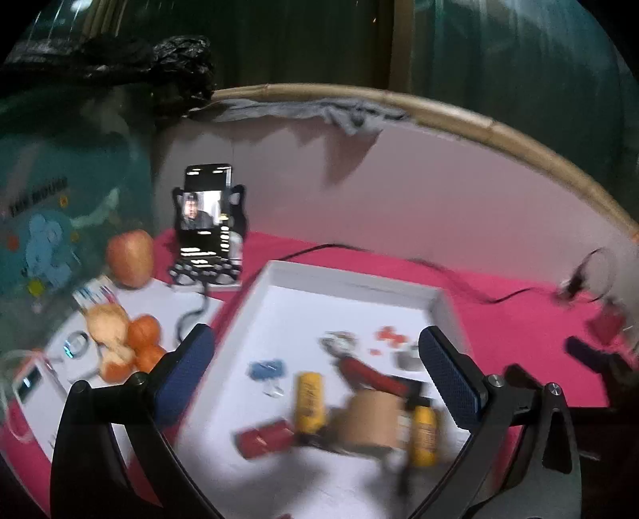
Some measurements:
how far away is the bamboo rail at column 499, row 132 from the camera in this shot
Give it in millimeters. 329 mm
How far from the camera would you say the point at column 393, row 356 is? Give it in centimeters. 26.5 cm
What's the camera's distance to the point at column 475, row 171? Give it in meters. 0.356 m
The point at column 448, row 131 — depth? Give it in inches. 14.2 in
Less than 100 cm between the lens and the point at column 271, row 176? Yes
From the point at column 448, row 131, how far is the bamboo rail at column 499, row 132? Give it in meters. 0.118 m
